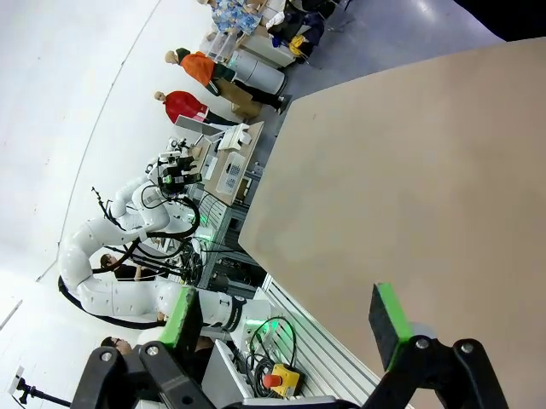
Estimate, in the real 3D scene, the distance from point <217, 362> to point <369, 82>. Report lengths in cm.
124.5 cm
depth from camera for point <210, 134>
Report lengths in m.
3.012 m
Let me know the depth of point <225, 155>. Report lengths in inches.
91.8 in
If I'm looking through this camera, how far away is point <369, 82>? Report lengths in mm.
726 mm
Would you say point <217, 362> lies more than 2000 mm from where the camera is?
Nope
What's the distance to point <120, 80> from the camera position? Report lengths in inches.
130.6 in
